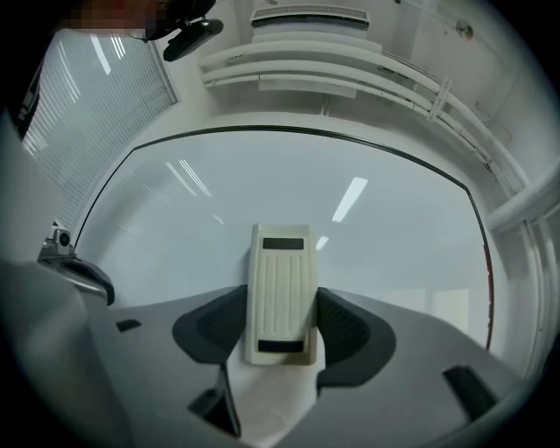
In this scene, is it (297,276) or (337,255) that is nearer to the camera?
(297,276)

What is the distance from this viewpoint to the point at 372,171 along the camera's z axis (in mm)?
183

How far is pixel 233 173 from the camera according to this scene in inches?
7.69

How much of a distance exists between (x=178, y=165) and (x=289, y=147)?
231mm

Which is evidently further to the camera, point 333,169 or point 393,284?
point 333,169

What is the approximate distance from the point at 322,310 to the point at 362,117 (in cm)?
150.1

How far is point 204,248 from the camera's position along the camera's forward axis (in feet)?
0.471

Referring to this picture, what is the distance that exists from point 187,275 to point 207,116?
1598mm

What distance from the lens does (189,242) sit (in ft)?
0.486

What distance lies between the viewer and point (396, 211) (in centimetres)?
14.9

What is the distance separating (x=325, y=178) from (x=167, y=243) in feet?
0.793

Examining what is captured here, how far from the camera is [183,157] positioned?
0.237 meters

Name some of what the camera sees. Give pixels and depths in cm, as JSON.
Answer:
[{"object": "board", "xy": [367, 228], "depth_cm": 14.2}, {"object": "ribbed eraser", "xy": [280, 293], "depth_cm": 8.6}]

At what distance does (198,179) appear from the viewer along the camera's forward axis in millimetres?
198

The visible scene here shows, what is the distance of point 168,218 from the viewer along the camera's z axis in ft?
0.551

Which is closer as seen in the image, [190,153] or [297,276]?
[297,276]

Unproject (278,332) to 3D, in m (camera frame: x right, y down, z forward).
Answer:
(-0.002, 0.078, 0.077)

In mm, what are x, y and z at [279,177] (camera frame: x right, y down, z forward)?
(-2, -65, 185)
